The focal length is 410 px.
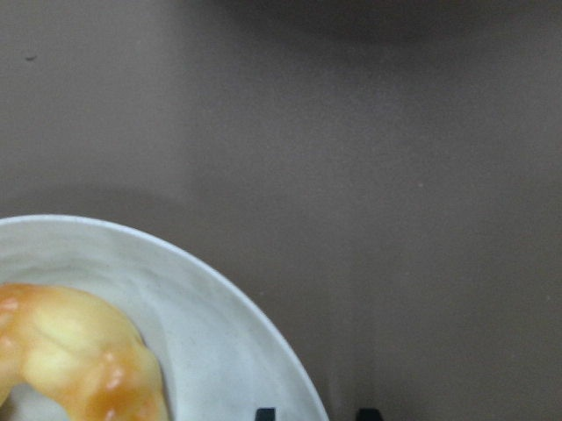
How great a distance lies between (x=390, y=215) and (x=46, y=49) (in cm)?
15.8

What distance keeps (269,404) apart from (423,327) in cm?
6.6

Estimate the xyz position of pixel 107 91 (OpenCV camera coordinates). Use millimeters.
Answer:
(-72, -49, 168)

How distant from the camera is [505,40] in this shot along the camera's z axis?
0.492 ft

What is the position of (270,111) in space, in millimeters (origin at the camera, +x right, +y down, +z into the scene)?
(-4, -38, 160)

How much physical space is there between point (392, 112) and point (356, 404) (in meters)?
0.114

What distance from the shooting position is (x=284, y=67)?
159mm

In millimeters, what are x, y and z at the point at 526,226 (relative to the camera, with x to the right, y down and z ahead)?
(90, 7, 150)

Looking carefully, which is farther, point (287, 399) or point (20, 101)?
point (20, 101)

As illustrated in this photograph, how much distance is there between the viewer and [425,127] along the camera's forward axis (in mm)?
154

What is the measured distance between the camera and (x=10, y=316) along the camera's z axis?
14.7 centimetres

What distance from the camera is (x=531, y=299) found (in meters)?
0.150

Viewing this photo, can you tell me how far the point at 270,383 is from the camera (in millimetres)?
154

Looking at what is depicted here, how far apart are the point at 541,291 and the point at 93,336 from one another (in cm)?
16.5

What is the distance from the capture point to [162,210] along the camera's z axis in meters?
0.166

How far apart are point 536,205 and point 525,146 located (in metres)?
0.022

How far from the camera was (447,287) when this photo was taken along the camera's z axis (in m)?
0.154

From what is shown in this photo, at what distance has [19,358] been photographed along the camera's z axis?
14.5cm

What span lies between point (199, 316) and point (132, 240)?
0.130ft
